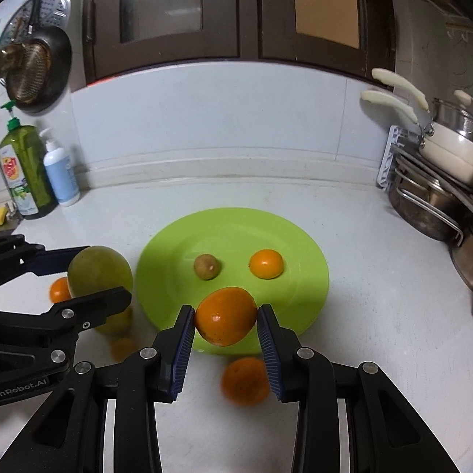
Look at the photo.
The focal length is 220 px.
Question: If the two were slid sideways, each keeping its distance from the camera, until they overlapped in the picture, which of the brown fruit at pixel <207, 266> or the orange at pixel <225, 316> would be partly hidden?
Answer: the brown fruit

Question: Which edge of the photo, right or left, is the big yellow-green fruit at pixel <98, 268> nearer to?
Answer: left

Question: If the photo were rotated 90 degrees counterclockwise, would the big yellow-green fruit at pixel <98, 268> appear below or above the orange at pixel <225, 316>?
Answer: below

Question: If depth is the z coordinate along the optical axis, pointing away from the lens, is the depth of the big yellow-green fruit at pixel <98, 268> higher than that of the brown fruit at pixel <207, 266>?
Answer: no

